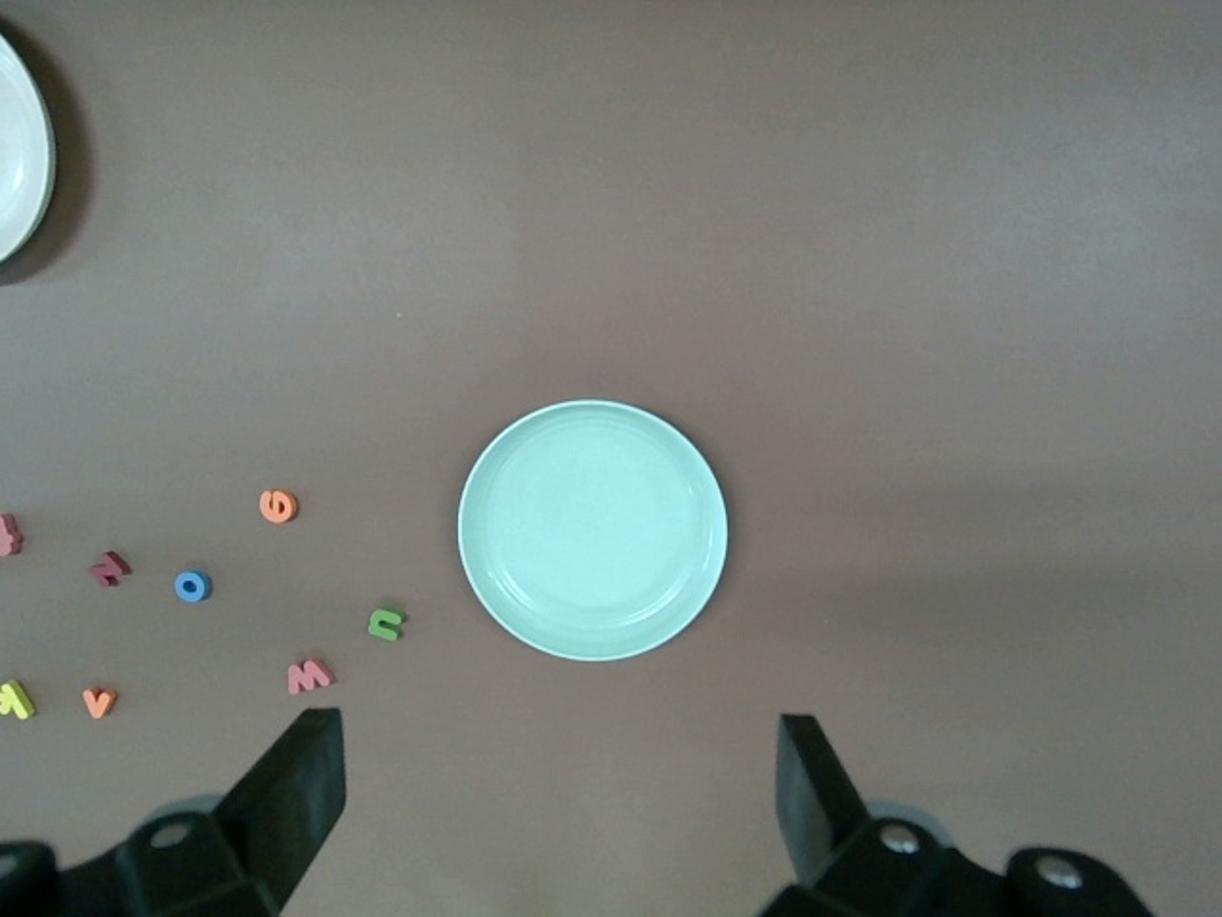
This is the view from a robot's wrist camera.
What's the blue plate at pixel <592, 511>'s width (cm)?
19.8 centimeters
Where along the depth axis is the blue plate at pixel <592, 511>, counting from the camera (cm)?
56.2 centimeters
